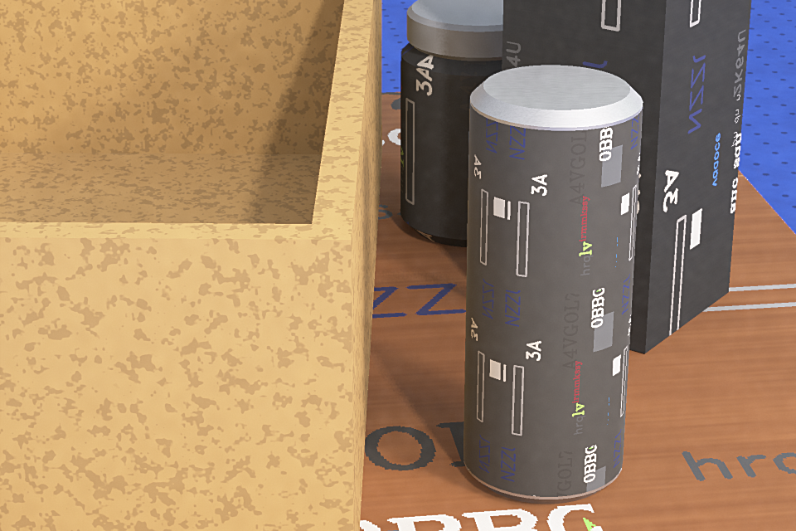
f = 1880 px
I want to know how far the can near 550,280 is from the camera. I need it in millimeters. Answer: about 573 mm
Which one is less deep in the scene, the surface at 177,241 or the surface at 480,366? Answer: the surface at 177,241
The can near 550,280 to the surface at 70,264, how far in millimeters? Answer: about 151 mm
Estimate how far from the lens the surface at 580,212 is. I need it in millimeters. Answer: about 565 mm
